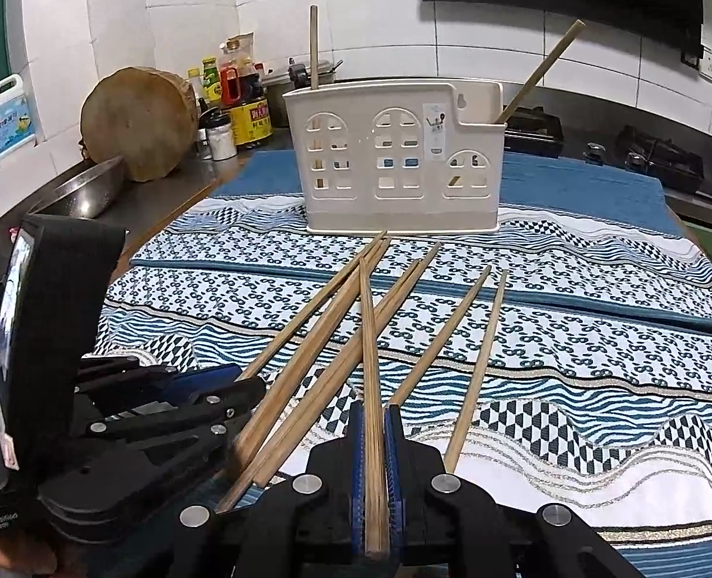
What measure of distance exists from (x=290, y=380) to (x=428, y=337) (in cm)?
9.3

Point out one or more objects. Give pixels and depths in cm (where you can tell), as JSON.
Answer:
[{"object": "steel basin", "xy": [77, 193], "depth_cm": 56.4}, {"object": "stove", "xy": [658, 155]}, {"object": "holder", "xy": [400, 160], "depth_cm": 29.9}, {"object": "wooden chopping block", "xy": [139, 125], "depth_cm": 67.0}, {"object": "detergent jug", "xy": [10, 116]}]

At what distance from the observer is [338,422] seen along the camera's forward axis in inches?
7.51

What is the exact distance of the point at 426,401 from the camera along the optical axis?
0.194 meters

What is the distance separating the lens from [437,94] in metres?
0.257

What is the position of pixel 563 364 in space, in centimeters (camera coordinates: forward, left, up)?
(20.0, -13.2, -4.6)

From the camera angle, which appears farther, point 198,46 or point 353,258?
point 198,46

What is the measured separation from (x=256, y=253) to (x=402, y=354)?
7.29 inches

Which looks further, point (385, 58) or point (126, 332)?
point (385, 58)

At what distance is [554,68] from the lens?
0.822 metres

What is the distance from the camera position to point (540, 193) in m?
0.396

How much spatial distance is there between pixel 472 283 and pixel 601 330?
0.351 ft

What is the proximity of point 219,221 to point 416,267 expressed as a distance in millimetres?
266

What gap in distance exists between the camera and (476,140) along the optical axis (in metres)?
0.279

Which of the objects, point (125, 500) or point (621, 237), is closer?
point (125, 500)

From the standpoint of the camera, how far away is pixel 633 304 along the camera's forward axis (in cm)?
22.6

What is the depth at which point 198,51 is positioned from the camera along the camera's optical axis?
0.829 m

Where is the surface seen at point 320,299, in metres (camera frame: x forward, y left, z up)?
(0.273, 0.027, -0.008)
